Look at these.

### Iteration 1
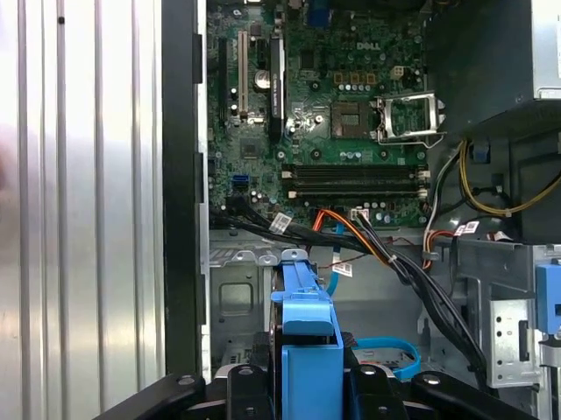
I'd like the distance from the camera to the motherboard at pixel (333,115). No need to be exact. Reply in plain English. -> That's 15 inches.
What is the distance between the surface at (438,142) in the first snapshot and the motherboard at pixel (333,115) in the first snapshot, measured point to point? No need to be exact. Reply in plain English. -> It comes to 5 inches.
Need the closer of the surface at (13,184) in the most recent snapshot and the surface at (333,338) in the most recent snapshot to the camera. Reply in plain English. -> Pretty sure it's the surface at (333,338) in the most recent snapshot.

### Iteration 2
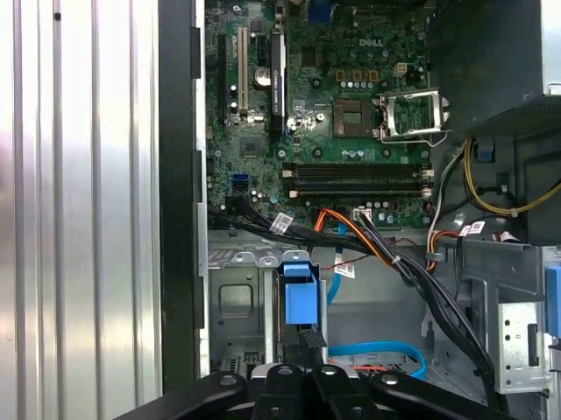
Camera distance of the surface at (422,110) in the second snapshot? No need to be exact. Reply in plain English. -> I'd say 15 inches.

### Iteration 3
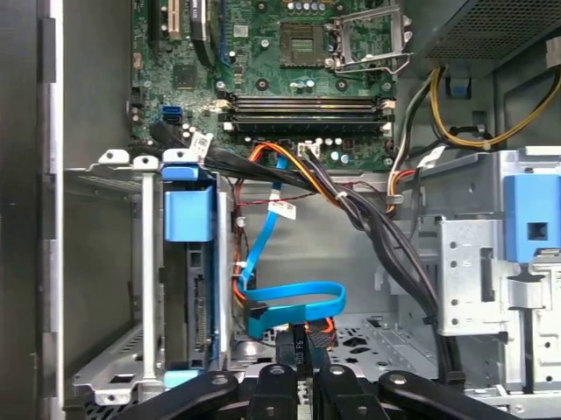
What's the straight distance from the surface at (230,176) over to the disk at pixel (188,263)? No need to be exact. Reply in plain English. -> Around 4 inches.
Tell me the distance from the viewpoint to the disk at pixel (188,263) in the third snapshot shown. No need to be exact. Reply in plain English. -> 7 inches, roughly.
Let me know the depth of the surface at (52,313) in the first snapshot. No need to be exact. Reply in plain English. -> Roughly 14 inches from the viewpoint.
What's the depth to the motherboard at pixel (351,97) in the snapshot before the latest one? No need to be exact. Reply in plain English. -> Looks like 15 inches.
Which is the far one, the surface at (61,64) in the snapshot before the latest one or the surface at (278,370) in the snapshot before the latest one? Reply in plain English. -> The farther one is the surface at (61,64) in the snapshot before the latest one.
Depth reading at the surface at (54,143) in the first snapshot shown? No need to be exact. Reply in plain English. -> The depth is 15 inches.
